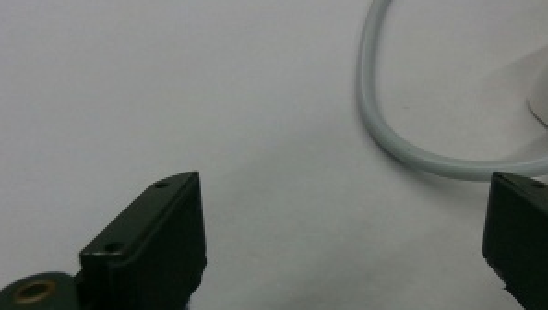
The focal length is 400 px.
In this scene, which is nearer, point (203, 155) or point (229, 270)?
point (229, 270)

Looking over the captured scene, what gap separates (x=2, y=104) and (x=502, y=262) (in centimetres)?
21.7

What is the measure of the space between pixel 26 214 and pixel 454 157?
16.6 cm

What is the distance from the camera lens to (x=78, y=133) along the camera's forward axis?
0.598 feet

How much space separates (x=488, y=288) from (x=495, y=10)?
0.448 feet

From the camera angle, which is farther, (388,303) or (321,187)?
(321,187)

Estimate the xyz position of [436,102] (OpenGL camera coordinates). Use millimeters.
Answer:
(67, 22, -161)

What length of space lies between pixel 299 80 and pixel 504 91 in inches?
3.42

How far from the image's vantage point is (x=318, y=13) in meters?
0.202

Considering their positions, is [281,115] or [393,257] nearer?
[393,257]

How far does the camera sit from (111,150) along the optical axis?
0.572ft

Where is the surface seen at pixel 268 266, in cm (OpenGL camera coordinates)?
(-0.2, -3.8, -13.5)

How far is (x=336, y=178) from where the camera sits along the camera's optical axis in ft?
0.490

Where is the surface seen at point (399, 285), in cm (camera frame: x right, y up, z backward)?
(4.0, -4.2, -12.4)

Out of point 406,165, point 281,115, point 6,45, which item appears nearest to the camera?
point 406,165

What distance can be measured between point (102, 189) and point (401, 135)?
120 millimetres

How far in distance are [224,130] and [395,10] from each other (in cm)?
10.5

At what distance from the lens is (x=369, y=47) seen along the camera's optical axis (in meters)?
0.180

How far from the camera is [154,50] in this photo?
205 millimetres

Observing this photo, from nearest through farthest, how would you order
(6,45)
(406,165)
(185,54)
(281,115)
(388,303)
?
(388,303) → (406,165) → (281,115) → (185,54) → (6,45)

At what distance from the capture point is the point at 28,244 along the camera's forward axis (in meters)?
0.156

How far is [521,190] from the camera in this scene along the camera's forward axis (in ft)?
0.260

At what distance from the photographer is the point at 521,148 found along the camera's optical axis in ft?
0.470
